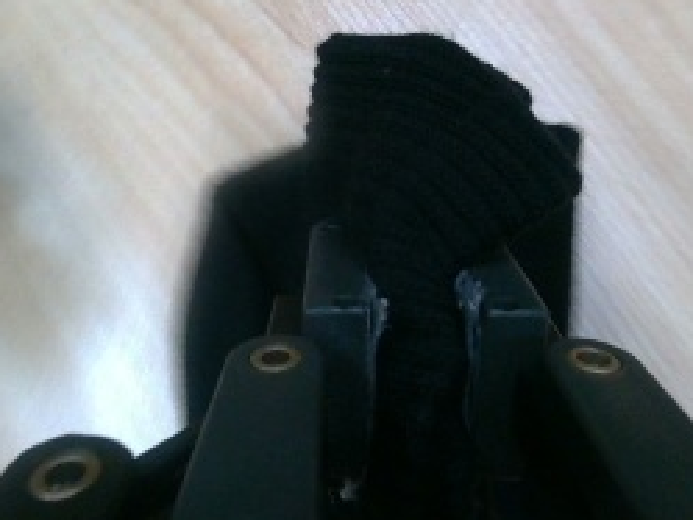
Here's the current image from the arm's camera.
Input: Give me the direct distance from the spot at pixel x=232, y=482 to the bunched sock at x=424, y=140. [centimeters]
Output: Around 4.6 cm.
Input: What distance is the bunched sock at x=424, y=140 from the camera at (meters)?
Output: 0.077 m or so.
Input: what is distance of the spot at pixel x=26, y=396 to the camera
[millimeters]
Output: Maybe 135 mm.
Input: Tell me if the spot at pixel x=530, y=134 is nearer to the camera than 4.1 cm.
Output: No
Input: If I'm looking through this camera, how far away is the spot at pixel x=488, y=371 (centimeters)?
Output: Roughly 7.5 cm from the viewpoint.
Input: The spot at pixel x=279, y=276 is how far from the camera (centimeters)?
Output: The camera is 11.5 cm from the spot at pixel x=279, y=276.
